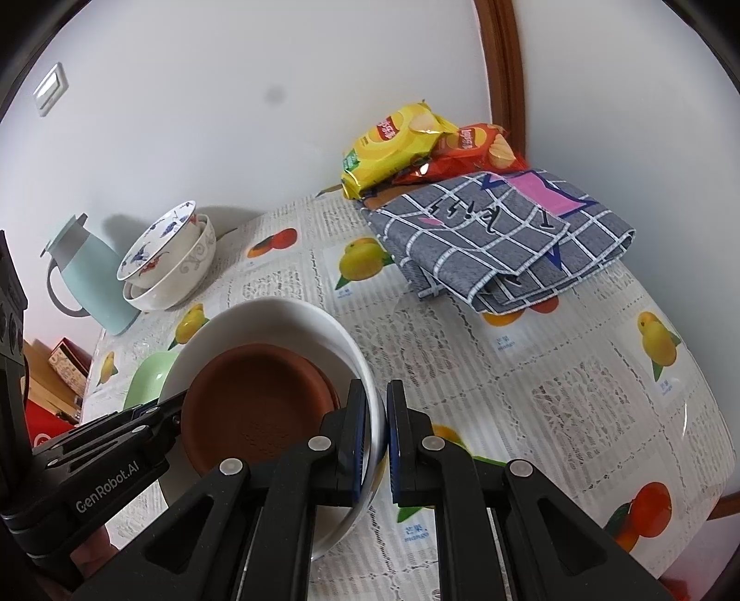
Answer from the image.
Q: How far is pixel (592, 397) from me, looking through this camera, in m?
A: Pixel (592, 397) has a depth from the camera of 0.175 metres.
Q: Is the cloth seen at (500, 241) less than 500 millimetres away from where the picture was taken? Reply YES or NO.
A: YES
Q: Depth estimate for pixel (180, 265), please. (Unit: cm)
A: The estimated depth of pixel (180, 265) from the camera is 31.4 centimetres.
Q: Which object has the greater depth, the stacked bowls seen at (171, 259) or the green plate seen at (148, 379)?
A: Out of the stacked bowls seen at (171, 259) and the green plate seen at (148, 379), the one further from the camera is the stacked bowls.
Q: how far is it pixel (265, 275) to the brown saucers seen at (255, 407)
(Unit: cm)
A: The vector from pixel (265, 275) to the brown saucers seen at (255, 407) has a length of 26.6 centimetres.
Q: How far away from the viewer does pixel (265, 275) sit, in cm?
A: The estimated depth of pixel (265, 275) from the camera is 34.9 centimetres.
